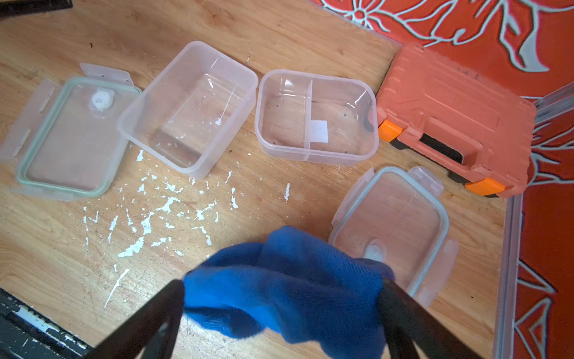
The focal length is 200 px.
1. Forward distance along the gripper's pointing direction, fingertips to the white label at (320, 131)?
12.5 in in the pointing direction.
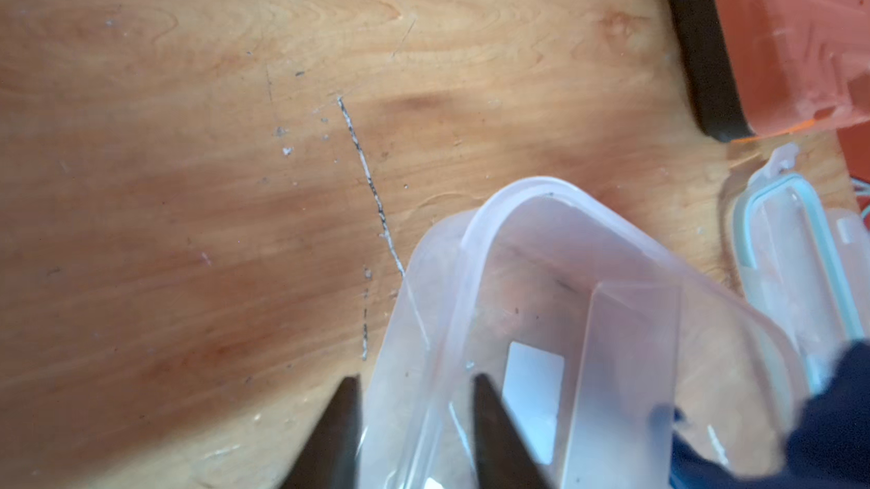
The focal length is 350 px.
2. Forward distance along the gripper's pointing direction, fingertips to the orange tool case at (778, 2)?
7.4 in in the pointing direction.
